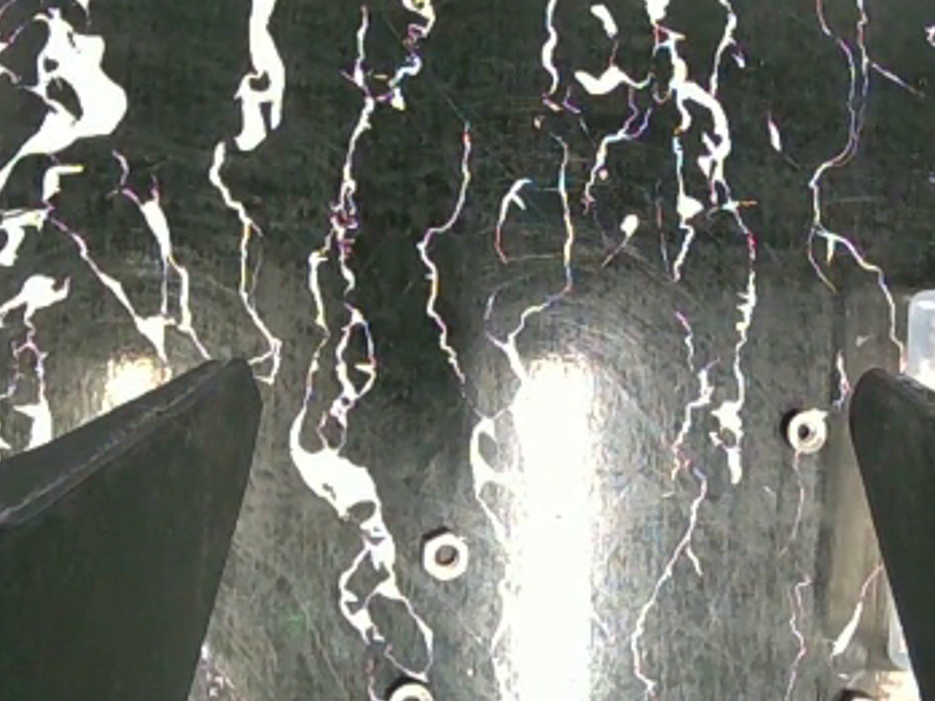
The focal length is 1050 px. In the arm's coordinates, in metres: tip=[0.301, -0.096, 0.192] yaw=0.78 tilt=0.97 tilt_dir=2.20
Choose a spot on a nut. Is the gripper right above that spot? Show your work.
Nut: pixel (441, 551)
Going straight down, the gripper lands at: (438, 372)
Offset right in the picture ≈ 0.002 m
Offset up in the picture ≈ -0.055 m
Picture right, in the arm's axes = (cos(yaw), sin(yaw)) = (cos(0.78), sin(0.78)) = (0.711, 0.703)
Picture up, in the arm's axes = (-sin(yaw), cos(yaw)) = (-0.703, 0.711)
Move = offset right × picture right + offset up × picture up = 0.002 × (0.711, 0.703) + (-0.055) × (-0.703, 0.711) = (0.040, -0.038) m
New position = tip + move = (0.301, -0.096) + (0.040, -0.038) = (0.341, -0.134) m
Distance to move = √(0.040² + (-0.038)²) = 0.055 m
Lined up (within 0.02 m)? 0.055 ≥ 0.02, so no
